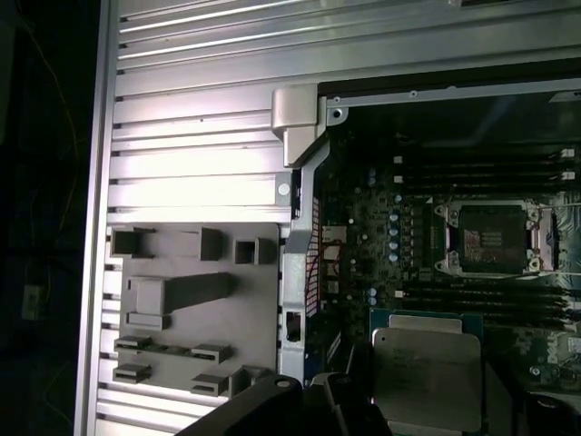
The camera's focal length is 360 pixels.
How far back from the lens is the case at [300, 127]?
Close to 24.1 centimetres.
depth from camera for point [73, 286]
Around 153.0 centimetres.
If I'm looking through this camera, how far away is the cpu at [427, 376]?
15.0 centimetres, roughly.
